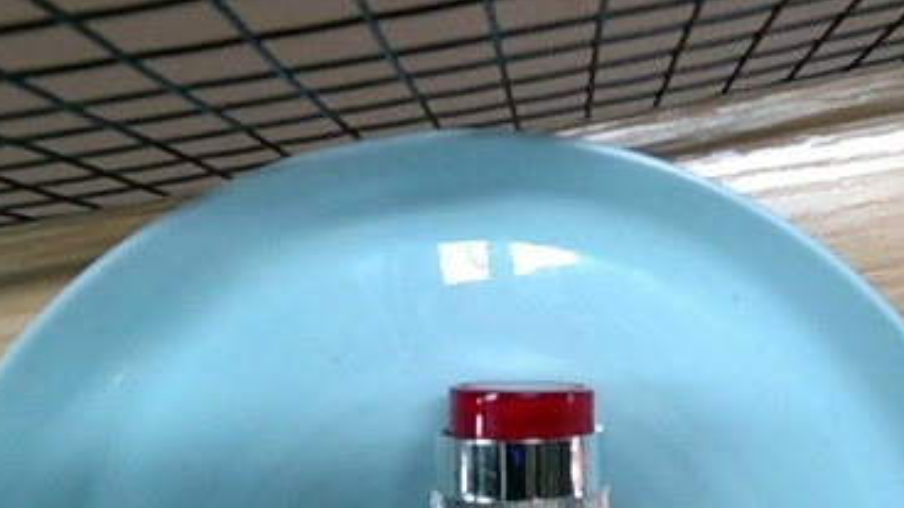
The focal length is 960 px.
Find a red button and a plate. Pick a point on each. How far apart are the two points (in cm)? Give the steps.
Red button: pixel (507, 411), depth ≈ 14.8 cm
Plate: pixel (163, 506), depth ≈ 16.6 cm
Offset across the image ≈ 6.5 cm
Depth offset = 16.6 − 14.8 = 1.8 cm
Distance = √(offset across the image² + depth offset²) = √(6.5² + 1.8²) = 6.7 cm
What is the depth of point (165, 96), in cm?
14.5
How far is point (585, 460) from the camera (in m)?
0.15
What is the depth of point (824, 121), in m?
0.18
